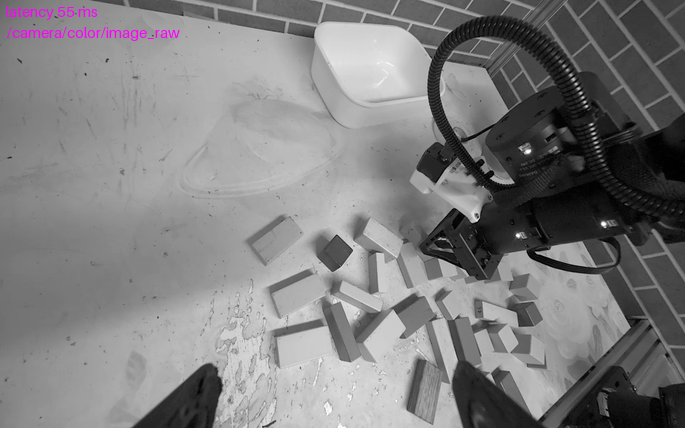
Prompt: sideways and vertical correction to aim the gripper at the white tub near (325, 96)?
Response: You'd go 1.5 cm to the left and 9.1 cm up.

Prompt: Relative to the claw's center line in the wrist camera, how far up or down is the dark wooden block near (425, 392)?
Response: You need 21.4 cm down.

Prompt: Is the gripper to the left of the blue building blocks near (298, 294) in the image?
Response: no

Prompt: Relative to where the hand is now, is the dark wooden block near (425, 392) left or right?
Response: Right, that's it.

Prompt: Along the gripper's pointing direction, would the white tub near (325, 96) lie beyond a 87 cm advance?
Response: no

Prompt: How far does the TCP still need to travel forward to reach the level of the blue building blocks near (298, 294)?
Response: Approx. 15.7 cm.

